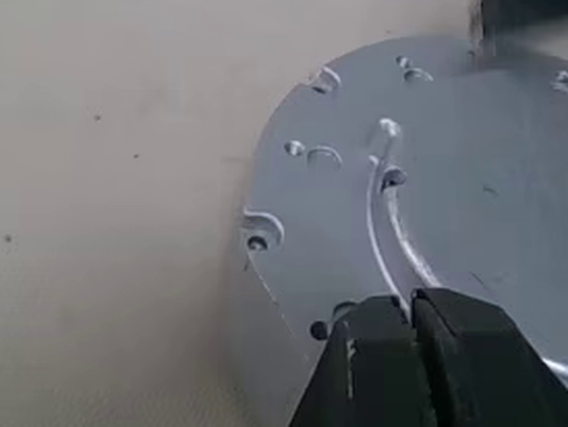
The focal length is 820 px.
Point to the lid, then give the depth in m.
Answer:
[533,264], 0.134 m

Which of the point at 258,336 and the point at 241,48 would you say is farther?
the point at 241,48

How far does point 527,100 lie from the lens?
153 millimetres

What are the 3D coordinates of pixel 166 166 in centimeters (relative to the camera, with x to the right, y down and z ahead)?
(-2.2, -0.9, 16.0)

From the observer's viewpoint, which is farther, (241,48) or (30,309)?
(241,48)

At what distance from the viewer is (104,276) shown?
0.14 meters

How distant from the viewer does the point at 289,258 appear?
123 mm

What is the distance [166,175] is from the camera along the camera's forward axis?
15.8cm

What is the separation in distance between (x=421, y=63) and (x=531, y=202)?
0.107 ft

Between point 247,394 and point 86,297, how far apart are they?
0.03 m

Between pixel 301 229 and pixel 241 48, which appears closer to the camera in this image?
pixel 301 229

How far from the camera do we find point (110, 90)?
0.546 feet

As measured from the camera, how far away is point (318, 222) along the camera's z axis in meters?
0.13

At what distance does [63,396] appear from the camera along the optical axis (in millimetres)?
128

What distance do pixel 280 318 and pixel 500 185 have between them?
4.9 centimetres

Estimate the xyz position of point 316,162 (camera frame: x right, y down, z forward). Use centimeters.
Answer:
(0.5, -0.8, 13.4)

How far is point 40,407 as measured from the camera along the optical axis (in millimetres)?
126

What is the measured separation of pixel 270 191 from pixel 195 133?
0.04 metres
